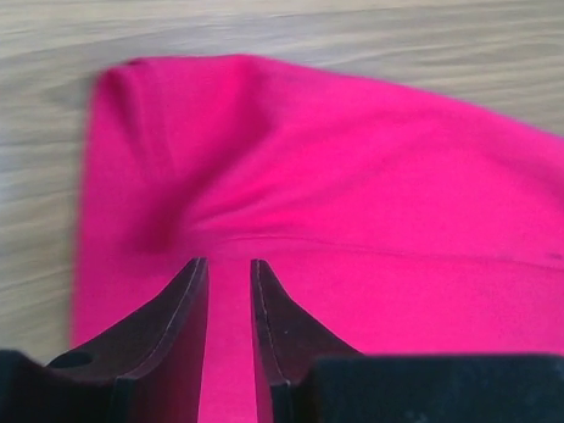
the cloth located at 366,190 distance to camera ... 0.253 meters
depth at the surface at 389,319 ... 0.271 meters
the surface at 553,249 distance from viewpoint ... 0.334 meters
